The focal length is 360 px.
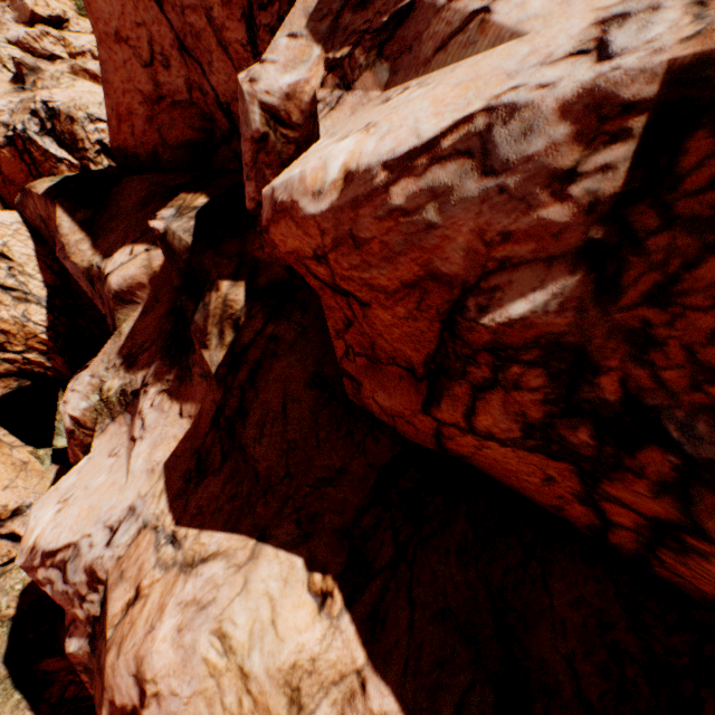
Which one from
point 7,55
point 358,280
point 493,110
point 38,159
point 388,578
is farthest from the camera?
point 7,55

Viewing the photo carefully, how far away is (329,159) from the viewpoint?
646 cm

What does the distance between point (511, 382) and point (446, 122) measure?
413cm

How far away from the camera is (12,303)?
2153 centimetres

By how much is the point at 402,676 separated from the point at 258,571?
3.64m

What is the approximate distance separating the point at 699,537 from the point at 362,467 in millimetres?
6208

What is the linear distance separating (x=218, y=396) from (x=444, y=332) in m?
8.36

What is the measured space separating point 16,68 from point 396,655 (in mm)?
44401

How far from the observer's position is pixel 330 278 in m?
7.57

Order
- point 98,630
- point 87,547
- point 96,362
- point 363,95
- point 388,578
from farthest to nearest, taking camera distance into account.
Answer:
point 96,362 → point 87,547 → point 98,630 → point 363,95 → point 388,578

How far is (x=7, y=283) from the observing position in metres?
21.3

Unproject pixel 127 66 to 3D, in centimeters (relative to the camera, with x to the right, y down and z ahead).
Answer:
(-1235, -1566, 1923)

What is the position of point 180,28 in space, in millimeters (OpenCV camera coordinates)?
(-8235, -15300, 16625)

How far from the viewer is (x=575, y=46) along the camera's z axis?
5137 mm

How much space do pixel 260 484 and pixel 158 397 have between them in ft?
22.9

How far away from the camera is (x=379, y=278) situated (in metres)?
6.63

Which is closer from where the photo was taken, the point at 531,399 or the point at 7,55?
the point at 531,399

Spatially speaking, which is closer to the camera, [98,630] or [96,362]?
[98,630]

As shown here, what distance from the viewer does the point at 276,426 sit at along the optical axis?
10.4 meters

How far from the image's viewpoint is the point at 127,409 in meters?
15.4

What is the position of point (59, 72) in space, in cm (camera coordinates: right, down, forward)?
(-2320, -2224, 2786)

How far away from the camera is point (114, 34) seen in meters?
18.4

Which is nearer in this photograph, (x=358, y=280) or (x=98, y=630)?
(x=358, y=280)
